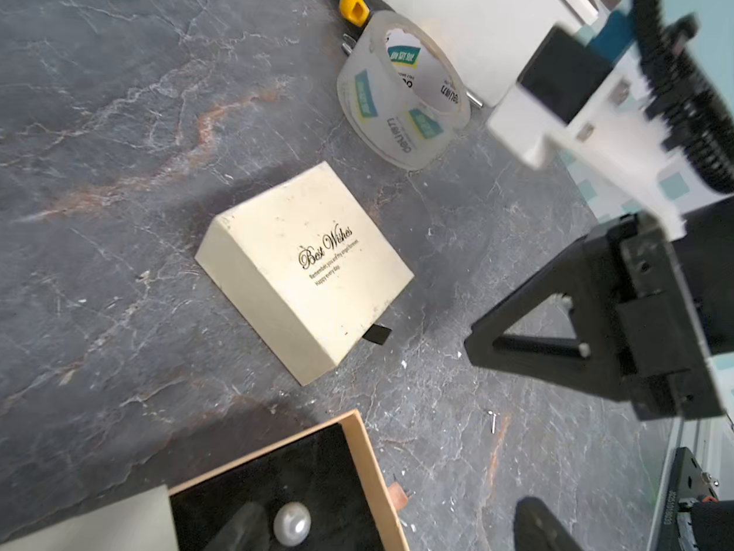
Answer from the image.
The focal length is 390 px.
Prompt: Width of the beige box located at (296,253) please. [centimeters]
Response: 8.3 cm

